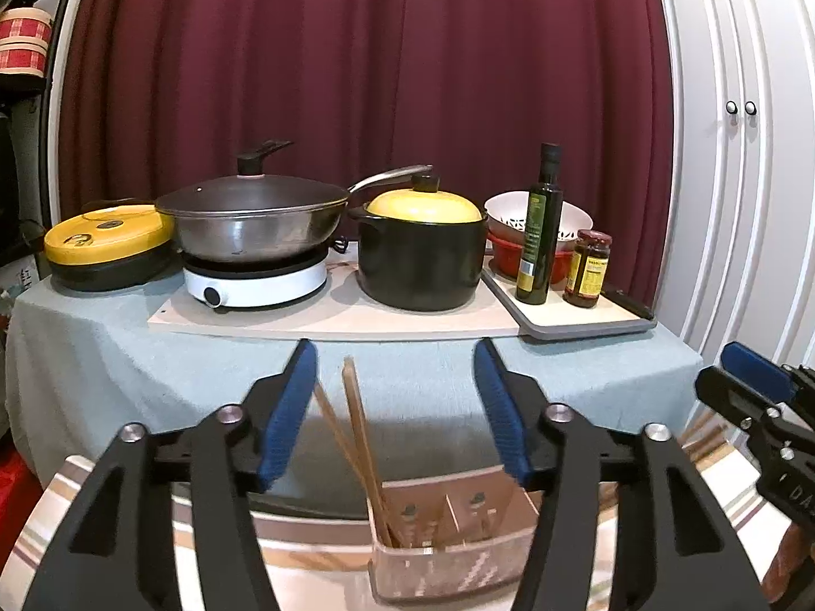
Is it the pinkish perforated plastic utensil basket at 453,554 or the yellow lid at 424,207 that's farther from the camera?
yellow lid
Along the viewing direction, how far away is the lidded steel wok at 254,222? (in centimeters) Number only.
42.6
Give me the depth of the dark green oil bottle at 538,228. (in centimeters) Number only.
52.7
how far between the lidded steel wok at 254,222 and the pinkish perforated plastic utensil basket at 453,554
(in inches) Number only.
16.5
